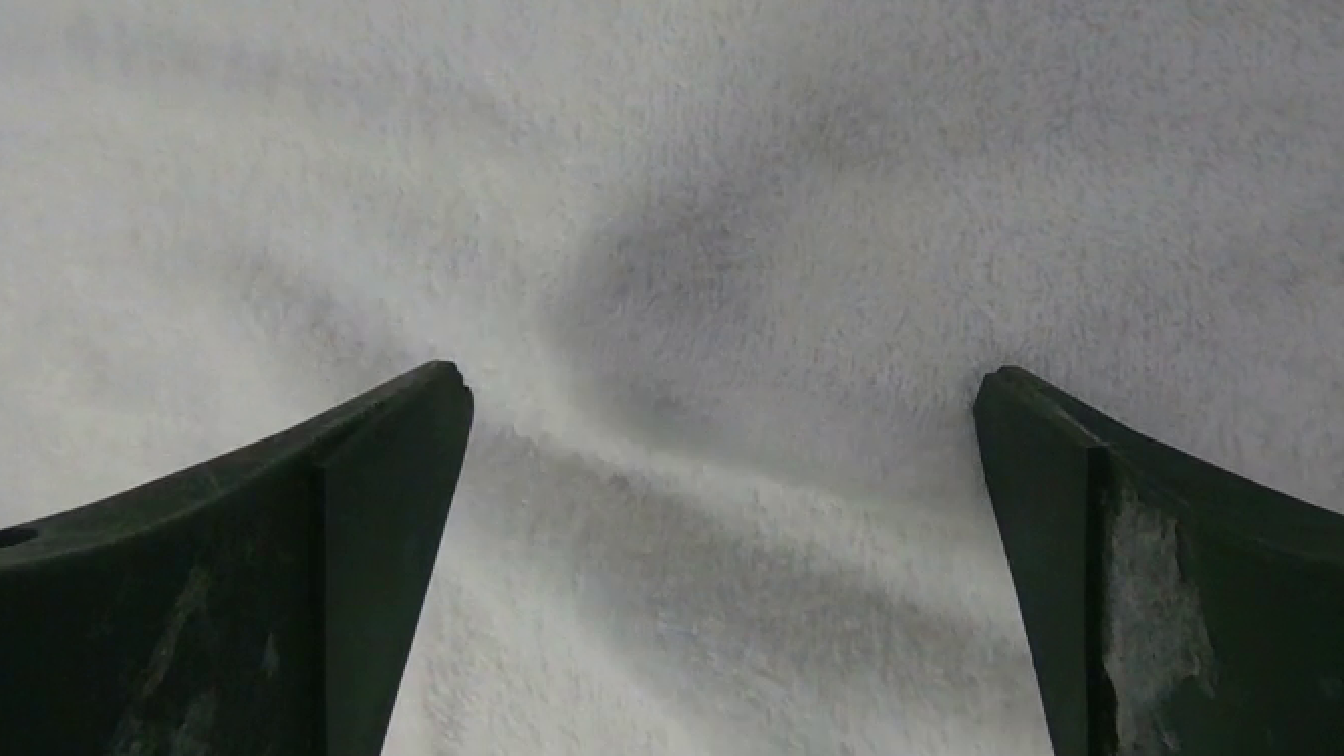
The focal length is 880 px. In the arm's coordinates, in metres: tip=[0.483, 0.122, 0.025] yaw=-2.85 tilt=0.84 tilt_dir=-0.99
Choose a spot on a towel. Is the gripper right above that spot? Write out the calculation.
Towel: pixel (730, 111)
Spot straight below the gripper: (753, 370)
Offset right in the image ≈ -0.004 m
Offset up in the image ≈ 0.048 m
Image right, in the arm's axes = (cos(yaw), sin(yaw)) = (cos(-2.85), sin(-2.85)) = (-0.958, -0.287)
Image up, in the arm's axes = (-sin(yaw), cos(yaw)) = (0.287, -0.958)
Move = offset right × image right + offset up × image up = -0.004 × (-0.958, -0.287) + 0.048 × (0.287, -0.958) = (0.018, -0.045) m
New position = tip + move = (0.483, 0.122) + (0.018, -0.045) = (0.501, 0.077) m
Length of the move = √(0.018² + (-0.045)²) = 0.048 m
Lined up (within 0.02 m)? 0.048 ≥ 0.02, so no
